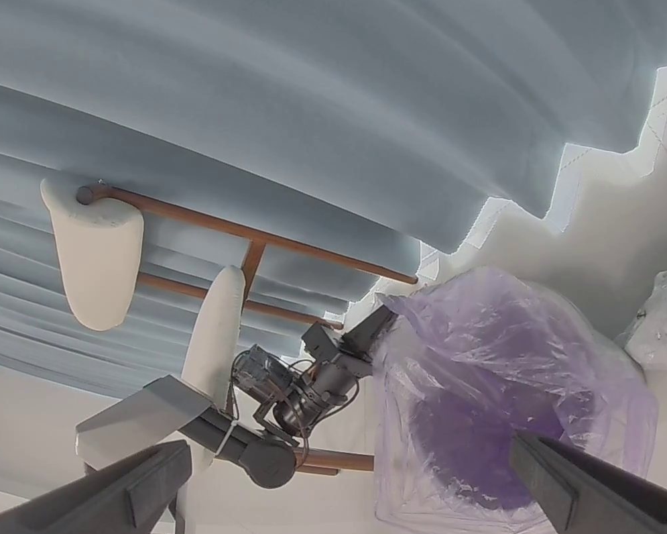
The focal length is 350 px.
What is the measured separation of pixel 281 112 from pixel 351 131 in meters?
0.110

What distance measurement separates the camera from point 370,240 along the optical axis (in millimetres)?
732

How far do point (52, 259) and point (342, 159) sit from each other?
78.2cm

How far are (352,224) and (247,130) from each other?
0.982 ft

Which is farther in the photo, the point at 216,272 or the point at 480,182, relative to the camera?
the point at 216,272

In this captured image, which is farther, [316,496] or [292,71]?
[316,496]

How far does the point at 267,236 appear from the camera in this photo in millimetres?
652

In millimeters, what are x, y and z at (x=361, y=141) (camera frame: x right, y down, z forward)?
(43, -196, 529)

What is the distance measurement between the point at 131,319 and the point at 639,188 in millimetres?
1298

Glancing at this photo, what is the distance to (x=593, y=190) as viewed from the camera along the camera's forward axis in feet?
1.544

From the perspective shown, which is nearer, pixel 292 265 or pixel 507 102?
pixel 507 102

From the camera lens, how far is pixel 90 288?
0.675m

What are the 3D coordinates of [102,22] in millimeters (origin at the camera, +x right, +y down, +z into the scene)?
(-306, -318, 355)

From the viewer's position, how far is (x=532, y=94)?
411 mm

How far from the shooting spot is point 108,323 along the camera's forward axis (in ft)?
2.500

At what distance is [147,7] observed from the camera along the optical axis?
275mm

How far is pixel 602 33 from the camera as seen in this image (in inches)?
11.69

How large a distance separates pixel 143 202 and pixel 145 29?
28.5 cm

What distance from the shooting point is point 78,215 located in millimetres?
442

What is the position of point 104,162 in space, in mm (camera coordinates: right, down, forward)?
(-387, -178, 522)

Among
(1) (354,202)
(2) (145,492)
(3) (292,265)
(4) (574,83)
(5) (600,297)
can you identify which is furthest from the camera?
(3) (292,265)

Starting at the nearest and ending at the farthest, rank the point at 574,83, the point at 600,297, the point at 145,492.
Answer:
the point at 145,492, the point at 574,83, the point at 600,297

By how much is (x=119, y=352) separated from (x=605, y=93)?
1.877 m
